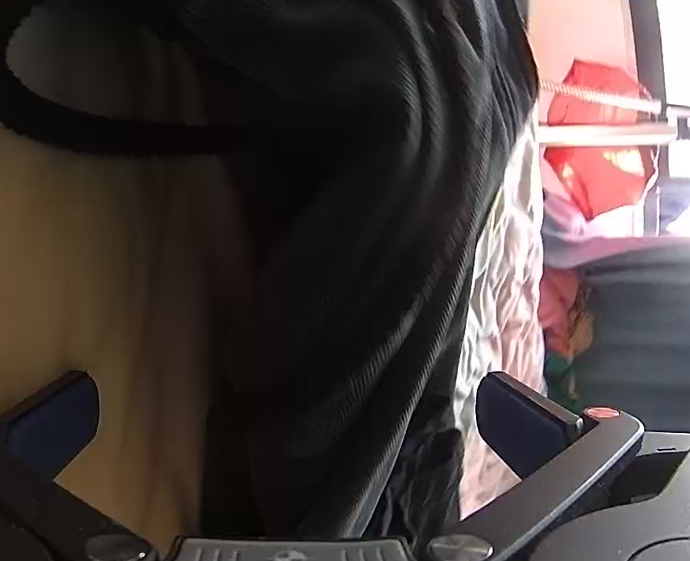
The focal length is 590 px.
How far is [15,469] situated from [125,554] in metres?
0.026

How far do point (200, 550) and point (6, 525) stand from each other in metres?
0.024

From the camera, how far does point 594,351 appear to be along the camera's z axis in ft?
6.429

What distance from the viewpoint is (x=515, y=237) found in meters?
0.702

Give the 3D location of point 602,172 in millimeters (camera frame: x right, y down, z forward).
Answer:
(699, -277, 1468)

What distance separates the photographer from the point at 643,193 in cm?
143.3

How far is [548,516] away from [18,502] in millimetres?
70

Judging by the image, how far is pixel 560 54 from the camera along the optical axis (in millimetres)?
1680

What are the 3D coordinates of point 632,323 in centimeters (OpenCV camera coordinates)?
(99.3, 16.1, 186.6)

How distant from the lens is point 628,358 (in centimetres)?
192.1

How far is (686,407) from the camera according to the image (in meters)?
1.886

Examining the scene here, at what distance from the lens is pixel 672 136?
117.3 centimetres

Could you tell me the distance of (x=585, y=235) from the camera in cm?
164.6

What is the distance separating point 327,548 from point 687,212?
2.148m

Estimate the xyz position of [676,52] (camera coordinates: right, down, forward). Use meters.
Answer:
(1.129, -0.729, 1.649)

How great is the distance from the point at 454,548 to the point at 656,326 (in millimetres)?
2069

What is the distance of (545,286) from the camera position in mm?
1621
